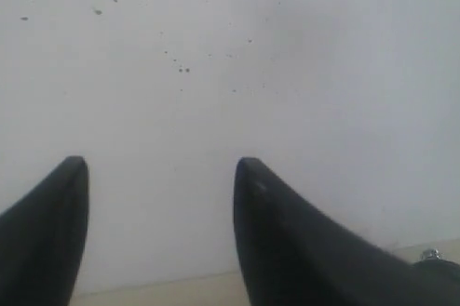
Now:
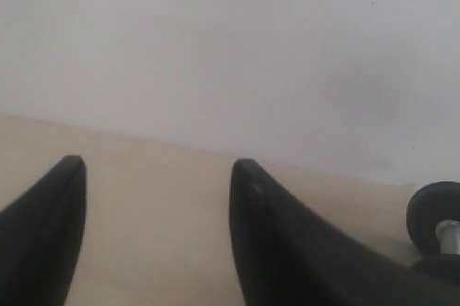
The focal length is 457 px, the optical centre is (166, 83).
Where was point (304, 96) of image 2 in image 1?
hidden
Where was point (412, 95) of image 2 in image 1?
[365, 165]
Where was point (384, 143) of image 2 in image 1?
[355, 217]
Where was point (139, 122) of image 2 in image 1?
[116, 274]
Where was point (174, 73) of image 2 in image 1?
[136, 216]
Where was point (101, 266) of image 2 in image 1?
out of view
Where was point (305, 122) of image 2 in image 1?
hidden
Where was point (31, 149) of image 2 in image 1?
out of view
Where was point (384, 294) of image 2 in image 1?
on the gripper
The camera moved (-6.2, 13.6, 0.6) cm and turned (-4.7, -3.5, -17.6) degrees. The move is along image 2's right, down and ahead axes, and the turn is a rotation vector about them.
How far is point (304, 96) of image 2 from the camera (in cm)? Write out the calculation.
Match in image 1: hidden, so can't triangulate
Depth by eye: about 66.4 cm
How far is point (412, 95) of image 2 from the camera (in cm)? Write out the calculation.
Match in image 1: (365, 165)
Lens distortion: small
Corrected for the turn = (365, 165) rotated by (4.7, 3.5, 17.6) degrees = (366, 190)
Disparity in y = 190 - 95 = 95 px
Pixels from centre = 190 - 83 = 107 px
Depth = (focal length * move down - pixels from centre * move ahead) / disparity = (457 * 13.6 - 107 * 0.6) / 95 = (6215.2 - 64.2) / 95 = 6151 / 95 = 64.7 cm
